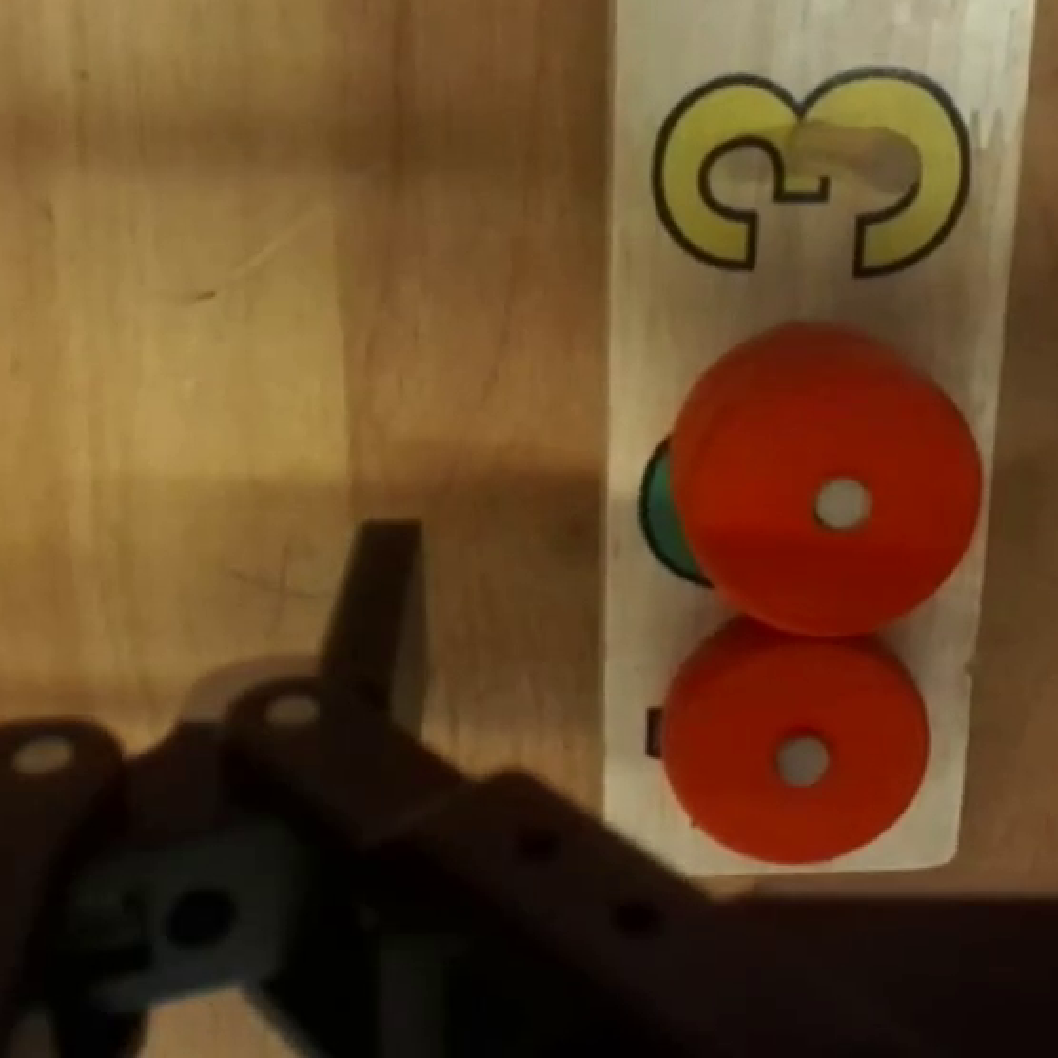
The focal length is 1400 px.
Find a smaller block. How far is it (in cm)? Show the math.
Pixel: (769, 809)
Edge pixels: (662, 728), (928, 765)
Apparent size = √((928 − 662)² + (765 − 728)²) = 269 px
True size ≈ 3.7 cm
Distance from the camera = focal length × true size ÷ apparent size = 1400 × 3.7 ÷ 269 = 19.3 cm
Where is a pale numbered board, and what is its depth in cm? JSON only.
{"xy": [821, 0], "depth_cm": 17.6}
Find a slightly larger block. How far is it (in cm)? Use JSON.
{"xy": [781, 450], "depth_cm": 16.8}
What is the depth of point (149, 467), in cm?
19.8
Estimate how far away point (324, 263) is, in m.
0.192
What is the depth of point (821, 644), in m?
0.185
